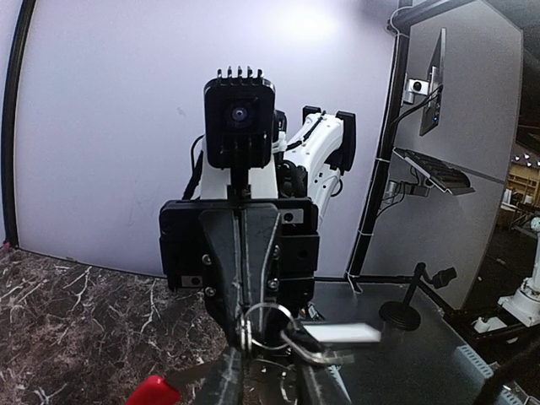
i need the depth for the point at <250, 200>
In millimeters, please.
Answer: 185 mm.
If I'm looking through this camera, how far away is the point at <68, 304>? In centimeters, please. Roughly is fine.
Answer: 47 cm.
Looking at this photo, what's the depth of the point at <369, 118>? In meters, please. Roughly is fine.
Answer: 0.68 m.
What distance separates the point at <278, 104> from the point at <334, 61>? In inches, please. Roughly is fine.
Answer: 7 in.
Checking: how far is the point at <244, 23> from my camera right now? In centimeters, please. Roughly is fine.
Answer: 59 cm.
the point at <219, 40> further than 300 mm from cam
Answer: Yes.
